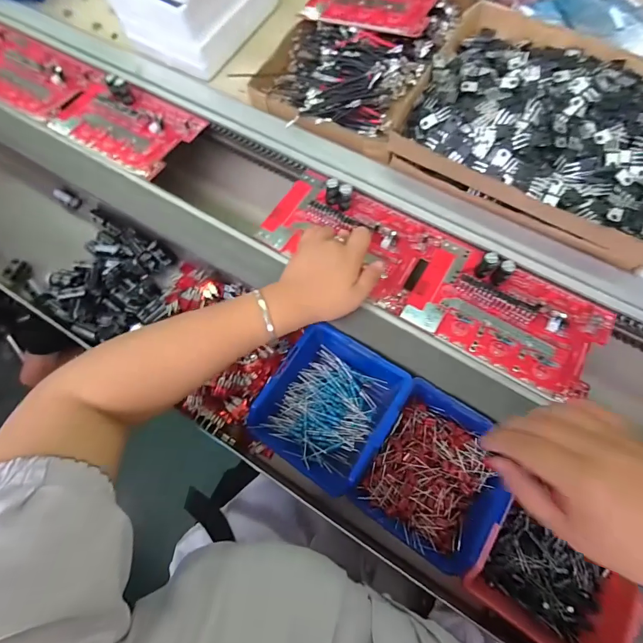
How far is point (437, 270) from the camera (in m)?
0.38
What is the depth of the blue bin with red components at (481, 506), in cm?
33.0
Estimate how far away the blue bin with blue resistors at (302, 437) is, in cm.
35.9
